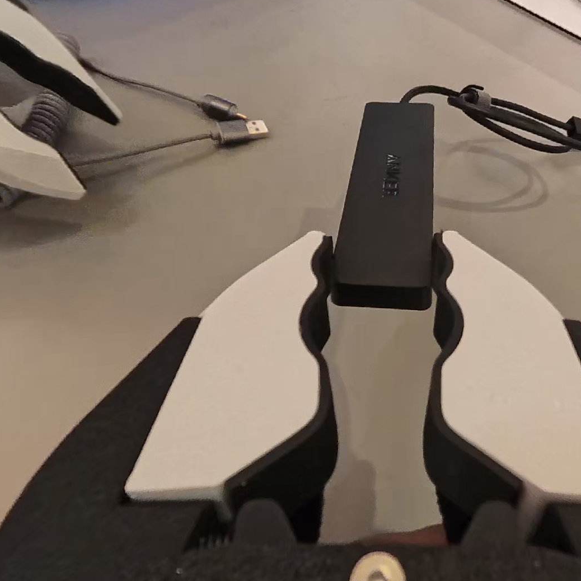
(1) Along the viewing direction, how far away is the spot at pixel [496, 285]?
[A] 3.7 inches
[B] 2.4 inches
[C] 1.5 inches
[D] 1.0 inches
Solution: A
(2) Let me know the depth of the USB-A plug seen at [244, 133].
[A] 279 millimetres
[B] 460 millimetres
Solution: A
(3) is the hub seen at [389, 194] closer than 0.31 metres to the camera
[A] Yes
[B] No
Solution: A
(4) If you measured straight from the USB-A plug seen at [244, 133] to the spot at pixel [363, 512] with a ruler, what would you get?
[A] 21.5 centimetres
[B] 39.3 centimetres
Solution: A
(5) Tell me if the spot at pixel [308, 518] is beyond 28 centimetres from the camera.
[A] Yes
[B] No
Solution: B
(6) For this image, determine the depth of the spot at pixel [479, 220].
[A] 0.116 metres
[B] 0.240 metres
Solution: B
